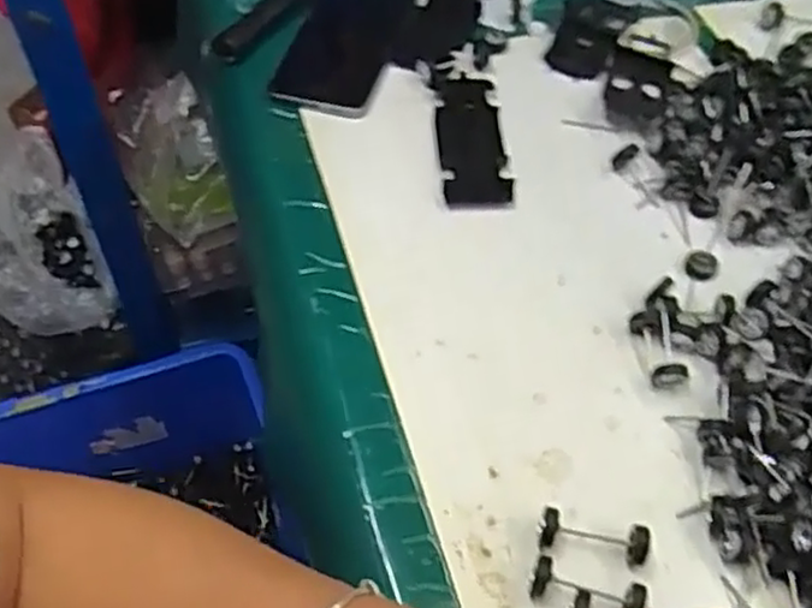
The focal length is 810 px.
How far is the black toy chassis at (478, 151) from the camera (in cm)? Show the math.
Opposite edges: (461, 75), (481, 209)
Real size ≈ 9.5 cm
Size in pixels = √((481 − 461)² + (209 − 75)²) = 135 px
Distance = focal length × real size / size in pixels = 810 × 9.5 / 135 = 57.0 cm
